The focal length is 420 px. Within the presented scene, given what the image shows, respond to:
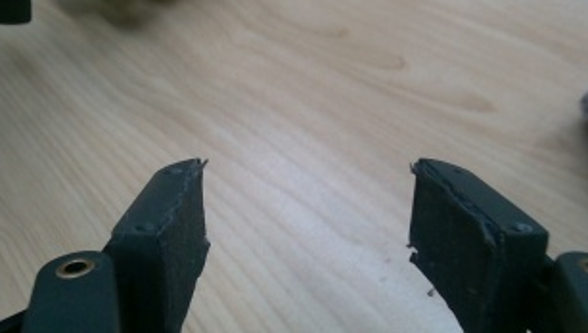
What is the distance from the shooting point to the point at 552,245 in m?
0.163

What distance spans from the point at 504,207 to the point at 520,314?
0.061 ft

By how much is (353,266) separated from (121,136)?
0.464 feet

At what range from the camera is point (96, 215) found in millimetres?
197

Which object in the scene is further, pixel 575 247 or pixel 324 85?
pixel 324 85

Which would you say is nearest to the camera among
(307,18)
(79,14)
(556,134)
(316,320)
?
(316,320)

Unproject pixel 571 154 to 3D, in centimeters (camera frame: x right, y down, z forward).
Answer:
(11.9, -0.5, 18.4)

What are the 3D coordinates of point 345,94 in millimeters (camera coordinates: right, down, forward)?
(27, -37, 218)

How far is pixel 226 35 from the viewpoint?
0.258 meters

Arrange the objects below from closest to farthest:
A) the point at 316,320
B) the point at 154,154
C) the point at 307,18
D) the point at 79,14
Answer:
1. the point at 316,320
2. the point at 154,154
3. the point at 307,18
4. the point at 79,14

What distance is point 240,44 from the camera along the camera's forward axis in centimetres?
25.1

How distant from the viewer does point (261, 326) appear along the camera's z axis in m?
0.159

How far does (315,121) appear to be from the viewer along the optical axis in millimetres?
211

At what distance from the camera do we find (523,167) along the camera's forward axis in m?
0.183

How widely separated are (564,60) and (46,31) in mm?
324

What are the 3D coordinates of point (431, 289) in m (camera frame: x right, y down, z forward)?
(0.052, 0.046, 0.159)

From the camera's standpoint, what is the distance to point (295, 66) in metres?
0.235

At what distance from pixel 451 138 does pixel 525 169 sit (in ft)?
0.108

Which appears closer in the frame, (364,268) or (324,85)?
(364,268)

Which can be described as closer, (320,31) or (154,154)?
(154,154)

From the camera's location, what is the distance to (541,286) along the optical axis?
0.070 metres

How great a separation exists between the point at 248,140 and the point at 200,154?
0.025 m

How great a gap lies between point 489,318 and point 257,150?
146 millimetres
